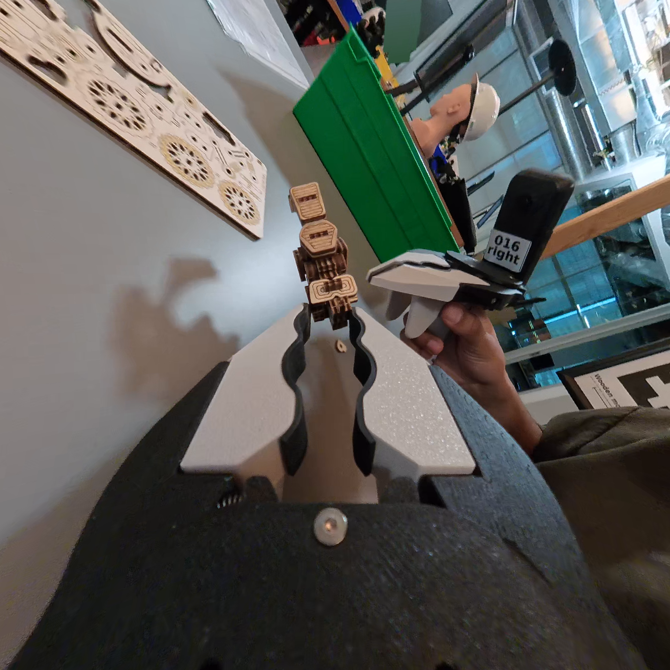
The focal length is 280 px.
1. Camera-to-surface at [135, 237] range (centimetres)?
12.8
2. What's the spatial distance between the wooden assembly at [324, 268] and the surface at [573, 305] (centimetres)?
636.3
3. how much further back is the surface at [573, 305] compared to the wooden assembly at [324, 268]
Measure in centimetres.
477.5
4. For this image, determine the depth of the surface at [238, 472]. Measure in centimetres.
6.3
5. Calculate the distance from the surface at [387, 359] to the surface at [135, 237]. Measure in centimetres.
12.5
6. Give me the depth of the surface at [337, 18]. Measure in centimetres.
208.5
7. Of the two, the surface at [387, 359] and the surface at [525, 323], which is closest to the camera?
surface at [387, 359]
